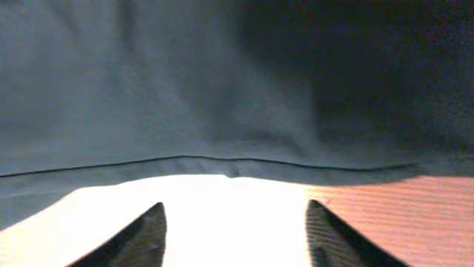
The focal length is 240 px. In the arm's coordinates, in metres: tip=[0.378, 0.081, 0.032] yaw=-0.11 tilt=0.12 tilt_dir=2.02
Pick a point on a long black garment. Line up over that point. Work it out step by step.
Long black garment: at (309, 92)
Going straight down, the gripper lands at: (240, 167)
Offset right in the image ≈ 0.035 m
Offset up in the image ≈ 0.044 m
Image right, in the arm's axes = (cos(yaw), sin(yaw)) = (cos(-0.11), sin(-0.11)) = (0.994, -0.110)
Image up, in the arm's axes = (-sin(yaw), cos(yaw)) = (0.110, 0.994)
Move = offset right × image right + offset up × image up = 0.035 × (0.994, -0.110) + 0.044 × (0.110, 0.994) = (0.040, 0.040) m
New position = tip + move = (0.378, 0.081) + (0.040, 0.040) = (0.418, 0.121) m
Length of the move = √(0.040² + 0.040²) = 0.057 m
Lined up already (within 0.02 m)? 0.057 ≥ 0.02, so no
